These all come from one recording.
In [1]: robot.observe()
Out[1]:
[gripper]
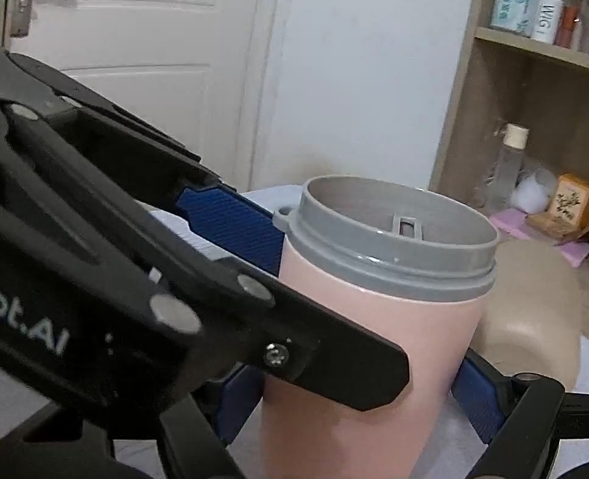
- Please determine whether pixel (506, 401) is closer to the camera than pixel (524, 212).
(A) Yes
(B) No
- A
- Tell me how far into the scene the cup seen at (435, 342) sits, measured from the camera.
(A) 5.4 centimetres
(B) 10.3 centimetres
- B
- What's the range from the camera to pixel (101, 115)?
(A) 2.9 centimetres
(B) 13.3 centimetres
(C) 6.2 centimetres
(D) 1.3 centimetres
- B
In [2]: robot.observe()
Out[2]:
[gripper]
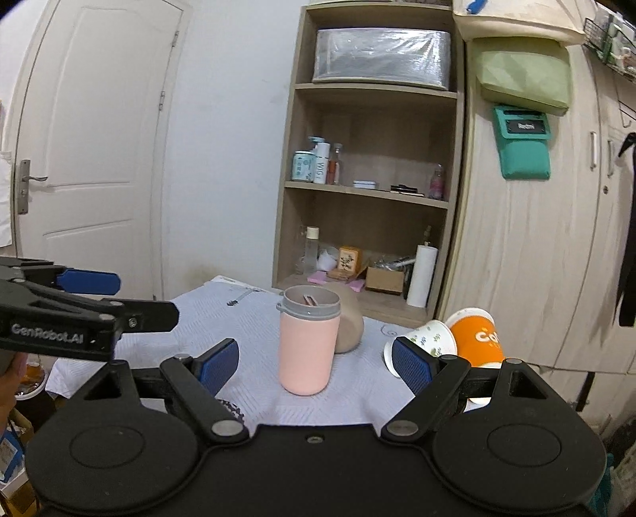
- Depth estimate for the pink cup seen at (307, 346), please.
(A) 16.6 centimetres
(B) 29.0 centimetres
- B
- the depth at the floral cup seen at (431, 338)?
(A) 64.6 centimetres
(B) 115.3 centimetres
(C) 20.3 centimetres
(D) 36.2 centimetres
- D
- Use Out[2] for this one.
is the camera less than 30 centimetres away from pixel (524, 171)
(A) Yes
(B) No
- B
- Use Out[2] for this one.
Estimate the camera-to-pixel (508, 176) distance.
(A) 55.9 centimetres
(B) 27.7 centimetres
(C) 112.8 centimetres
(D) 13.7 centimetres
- A
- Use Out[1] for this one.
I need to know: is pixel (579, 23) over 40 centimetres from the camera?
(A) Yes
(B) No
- A
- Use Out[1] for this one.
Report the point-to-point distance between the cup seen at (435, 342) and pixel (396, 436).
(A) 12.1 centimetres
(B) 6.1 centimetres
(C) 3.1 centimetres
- C
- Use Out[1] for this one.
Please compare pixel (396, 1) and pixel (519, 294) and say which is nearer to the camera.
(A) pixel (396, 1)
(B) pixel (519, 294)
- B
